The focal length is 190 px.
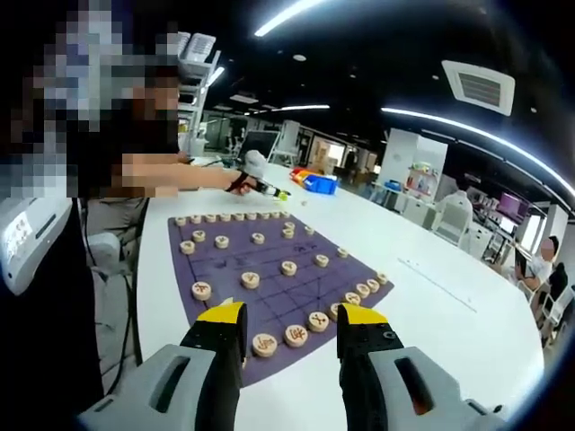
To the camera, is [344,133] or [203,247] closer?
[203,247]

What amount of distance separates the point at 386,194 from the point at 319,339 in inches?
171.52

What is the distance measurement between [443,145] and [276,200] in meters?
4.158

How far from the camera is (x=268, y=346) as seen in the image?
17.0 cm

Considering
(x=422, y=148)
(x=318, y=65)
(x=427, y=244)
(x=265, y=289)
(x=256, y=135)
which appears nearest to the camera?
(x=265, y=289)

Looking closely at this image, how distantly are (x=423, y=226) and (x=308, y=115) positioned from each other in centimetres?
447.8

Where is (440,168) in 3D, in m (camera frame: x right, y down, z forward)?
(3.045, -1.003, 2.889)

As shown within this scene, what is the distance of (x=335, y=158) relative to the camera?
18.209ft

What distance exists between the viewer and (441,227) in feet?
6.551

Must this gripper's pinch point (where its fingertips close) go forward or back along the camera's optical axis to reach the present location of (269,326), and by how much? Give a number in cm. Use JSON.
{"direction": "forward", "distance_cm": 8.1}

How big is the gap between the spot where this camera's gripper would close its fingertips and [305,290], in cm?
17.3

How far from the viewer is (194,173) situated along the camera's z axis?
459mm

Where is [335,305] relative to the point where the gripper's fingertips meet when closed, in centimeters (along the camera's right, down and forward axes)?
(5.4, 7.5, 12.5)

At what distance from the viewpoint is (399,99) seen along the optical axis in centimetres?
271.1

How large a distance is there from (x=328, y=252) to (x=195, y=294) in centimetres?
29.9

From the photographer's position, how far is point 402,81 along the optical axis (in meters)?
2.040

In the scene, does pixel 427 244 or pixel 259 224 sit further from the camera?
pixel 427 244

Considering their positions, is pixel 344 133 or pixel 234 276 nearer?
pixel 234 276

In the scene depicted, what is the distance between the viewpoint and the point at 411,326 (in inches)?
9.16

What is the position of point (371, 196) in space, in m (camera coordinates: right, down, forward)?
(1.827, -0.485, 4.047)

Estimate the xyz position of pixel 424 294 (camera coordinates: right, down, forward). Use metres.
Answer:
(0.298, 0.172, 0.322)

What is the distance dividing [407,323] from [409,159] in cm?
530.4

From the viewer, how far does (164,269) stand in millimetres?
243

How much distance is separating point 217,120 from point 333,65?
414.3cm

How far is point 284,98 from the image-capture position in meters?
4.568

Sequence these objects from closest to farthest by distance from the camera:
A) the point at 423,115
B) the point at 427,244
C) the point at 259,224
the point at 259,224 < the point at 427,244 < the point at 423,115

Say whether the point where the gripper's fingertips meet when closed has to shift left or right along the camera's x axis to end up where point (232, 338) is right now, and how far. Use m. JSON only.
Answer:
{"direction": "left", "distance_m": 0.038}
